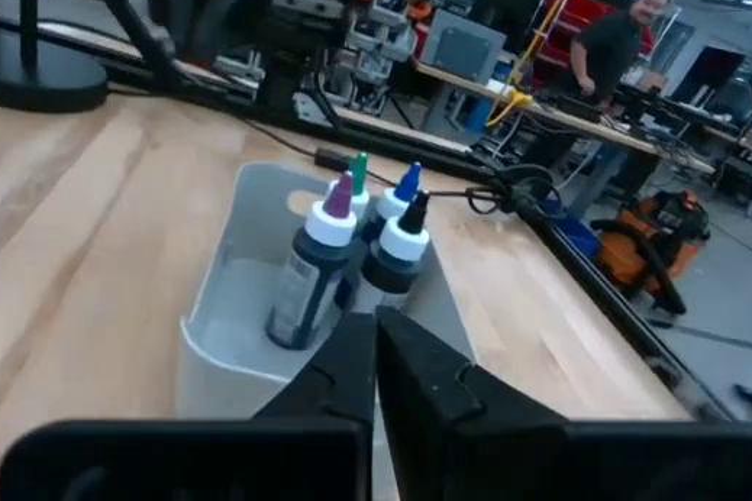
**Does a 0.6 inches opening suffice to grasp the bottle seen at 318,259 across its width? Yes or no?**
no

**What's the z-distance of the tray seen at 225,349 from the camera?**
About 11.3 inches from the camera.

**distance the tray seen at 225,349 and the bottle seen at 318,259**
Approximately 3.2 inches.

